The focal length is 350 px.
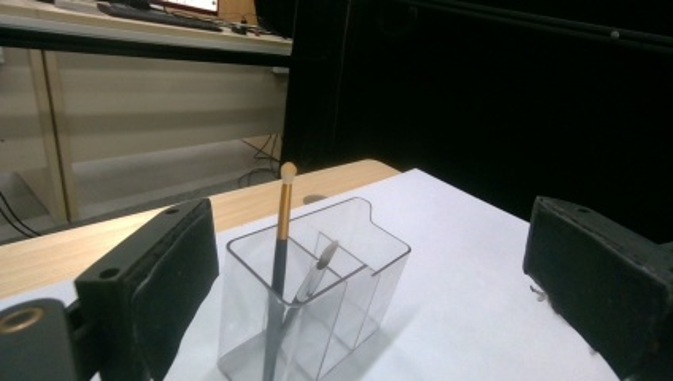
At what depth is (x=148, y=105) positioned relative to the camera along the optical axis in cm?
133.7

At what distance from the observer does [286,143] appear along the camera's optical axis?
147.7 cm

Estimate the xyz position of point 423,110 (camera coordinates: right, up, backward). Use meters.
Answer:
(0.306, 0.286, -1.227)

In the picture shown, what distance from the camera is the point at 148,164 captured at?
1.653 m

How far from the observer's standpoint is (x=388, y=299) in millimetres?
276

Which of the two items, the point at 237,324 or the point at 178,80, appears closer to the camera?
the point at 237,324

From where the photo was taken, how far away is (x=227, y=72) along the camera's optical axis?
1529 millimetres

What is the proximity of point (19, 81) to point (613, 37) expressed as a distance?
1.641 meters

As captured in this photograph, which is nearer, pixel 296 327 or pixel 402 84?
pixel 296 327

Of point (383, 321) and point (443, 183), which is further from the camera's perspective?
point (443, 183)

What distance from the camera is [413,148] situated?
4.219 feet

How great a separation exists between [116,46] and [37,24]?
0.344m

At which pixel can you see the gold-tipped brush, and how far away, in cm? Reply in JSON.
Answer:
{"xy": [280, 238], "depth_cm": 21.9}

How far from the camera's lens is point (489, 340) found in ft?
1.027

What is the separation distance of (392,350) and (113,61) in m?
1.346

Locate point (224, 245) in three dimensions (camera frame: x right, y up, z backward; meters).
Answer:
(-0.114, -0.055, -0.349)

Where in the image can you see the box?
(349, 262)

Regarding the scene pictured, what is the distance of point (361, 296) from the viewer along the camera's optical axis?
8.80 inches

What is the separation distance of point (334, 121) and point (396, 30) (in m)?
0.455
